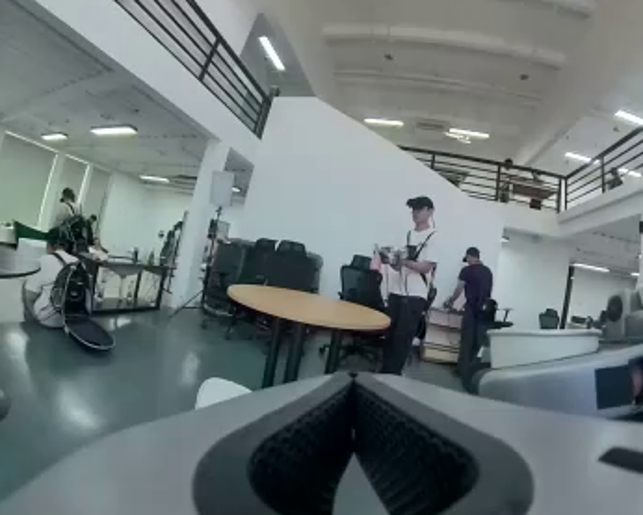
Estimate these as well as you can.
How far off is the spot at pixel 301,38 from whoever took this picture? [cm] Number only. 488.0
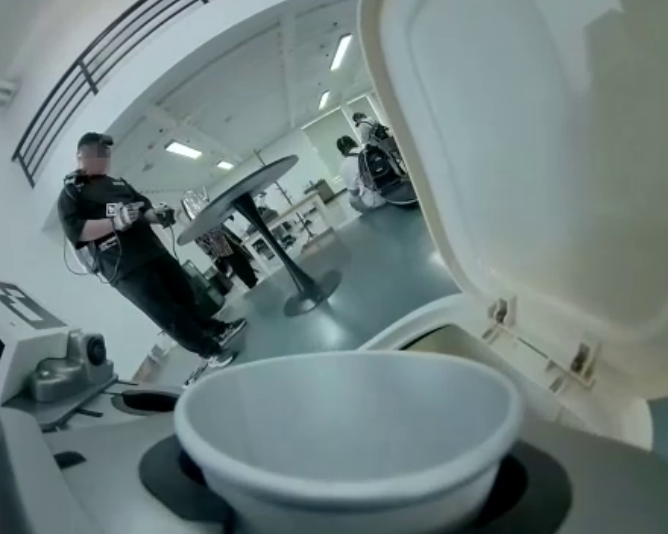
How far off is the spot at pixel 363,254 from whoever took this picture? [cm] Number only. 155.4
